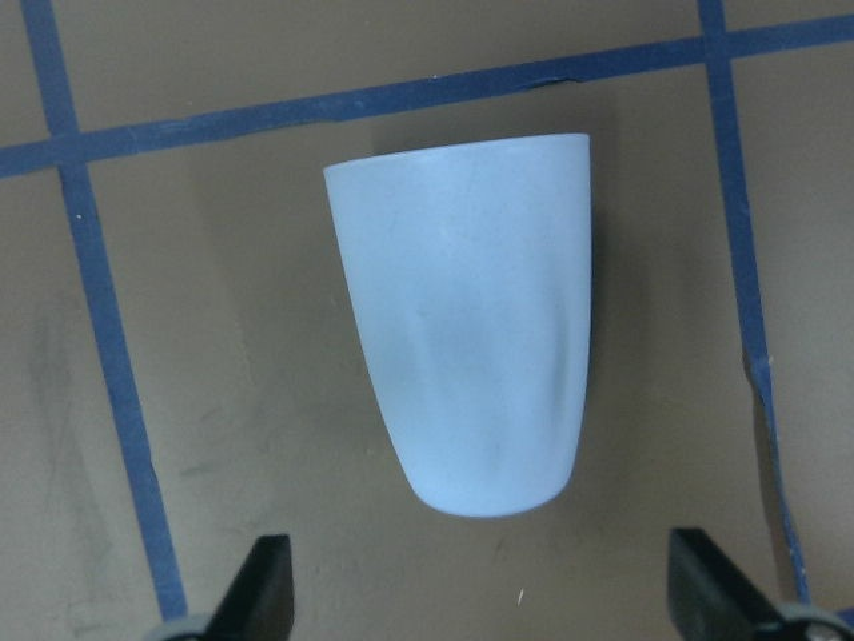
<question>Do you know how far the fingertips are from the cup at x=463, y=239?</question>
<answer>approx. 3.1 in</answer>
